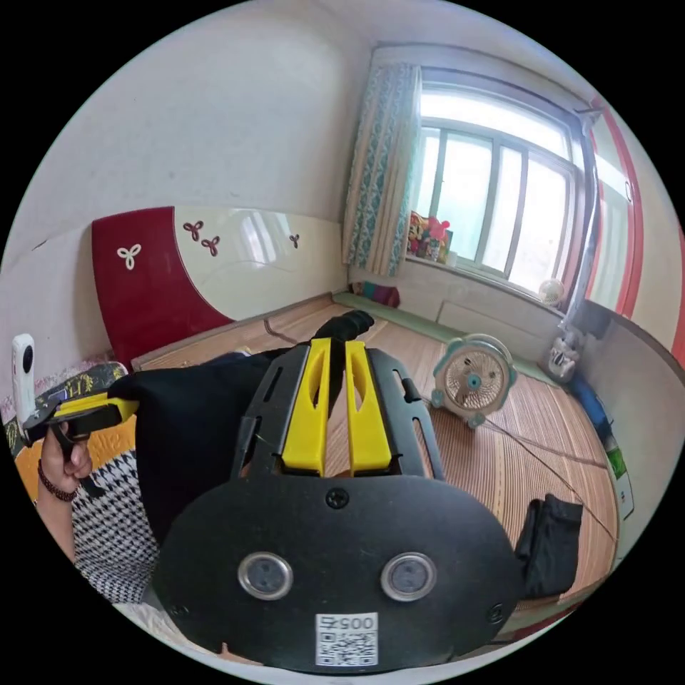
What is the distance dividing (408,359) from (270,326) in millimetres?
842

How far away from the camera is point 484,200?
1.289 metres

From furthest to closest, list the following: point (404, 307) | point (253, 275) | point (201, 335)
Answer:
point (404, 307) → point (253, 275) → point (201, 335)

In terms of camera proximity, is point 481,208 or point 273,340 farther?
point 481,208

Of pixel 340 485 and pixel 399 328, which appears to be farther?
pixel 399 328

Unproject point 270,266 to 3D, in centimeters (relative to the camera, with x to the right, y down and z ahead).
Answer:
(-44.4, -47.4, 109.8)

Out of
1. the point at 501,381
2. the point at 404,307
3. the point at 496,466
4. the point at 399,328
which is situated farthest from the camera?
the point at 404,307

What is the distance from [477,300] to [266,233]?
169.5cm

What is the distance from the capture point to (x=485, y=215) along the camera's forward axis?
135.0 centimetres

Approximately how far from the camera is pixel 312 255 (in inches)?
55.89

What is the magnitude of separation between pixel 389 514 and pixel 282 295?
4.373 ft

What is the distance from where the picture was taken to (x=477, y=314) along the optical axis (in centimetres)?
152.6

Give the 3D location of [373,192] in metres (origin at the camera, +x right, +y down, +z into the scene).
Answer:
(0.246, -1.318, 1.419)

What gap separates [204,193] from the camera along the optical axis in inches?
24.31

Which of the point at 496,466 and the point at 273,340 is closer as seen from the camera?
the point at 496,466

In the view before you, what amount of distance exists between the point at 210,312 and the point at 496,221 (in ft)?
7.730

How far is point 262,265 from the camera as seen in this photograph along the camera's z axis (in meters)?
1.046

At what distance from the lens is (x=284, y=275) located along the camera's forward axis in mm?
1218

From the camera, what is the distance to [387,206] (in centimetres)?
142.6

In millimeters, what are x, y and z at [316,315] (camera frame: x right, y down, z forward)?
(-208, -219, 1438)

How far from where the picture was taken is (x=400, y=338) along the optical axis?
1.320 m

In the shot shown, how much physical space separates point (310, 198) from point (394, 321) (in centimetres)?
115.6

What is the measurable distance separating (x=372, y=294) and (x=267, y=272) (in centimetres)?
110.4
